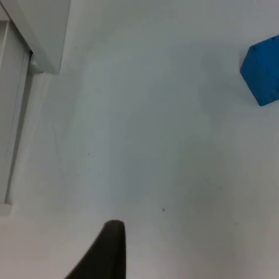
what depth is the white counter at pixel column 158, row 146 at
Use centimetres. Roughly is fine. 38 centimetres.
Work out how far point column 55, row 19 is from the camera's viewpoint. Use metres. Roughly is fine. 0.40 metres.
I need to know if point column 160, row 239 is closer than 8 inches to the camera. Nope.
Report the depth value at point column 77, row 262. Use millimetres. 347 millimetres.
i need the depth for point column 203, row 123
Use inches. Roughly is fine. 15 inches.
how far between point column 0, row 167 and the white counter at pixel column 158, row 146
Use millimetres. 163 millimetres.
